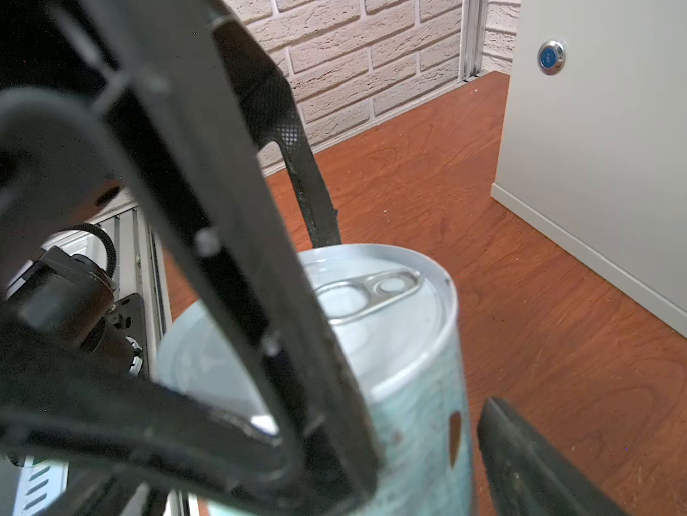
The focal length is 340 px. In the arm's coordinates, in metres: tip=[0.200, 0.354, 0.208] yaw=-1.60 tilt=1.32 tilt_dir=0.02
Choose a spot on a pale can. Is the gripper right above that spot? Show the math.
Pale can: at (413, 402)
Where the gripper would land: below the image
Gap right in the image: about 0.024 m
Gap up in the image: about -0.012 m, ignoring height (the point only appears above the landing spot because of the viewpoint)
Image right, in the arm's axes = (cos(yaw), sin(yaw)) = (cos(-1.60), sin(-1.60)) = (-0.029, -1.000)
Image up, in the arm's axes = (-sin(yaw), cos(yaw)) = (1.000, -0.029)
Move = gap right * image right + gap up * image up = 0.024 * (-0.029, -1.000) + (-0.012) * (1.000, -0.029) = (-0.013, -0.024) m
Goal = tip + move = (0.200, 0.354) + (-0.013, -0.024) = (0.187, 0.330) m
Length of the move = sqrt((-0.013)^2 + (-0.024)^2) = 0.027 m
Lined up (within 0.02 m)? 0.027 >= 0.02, so no
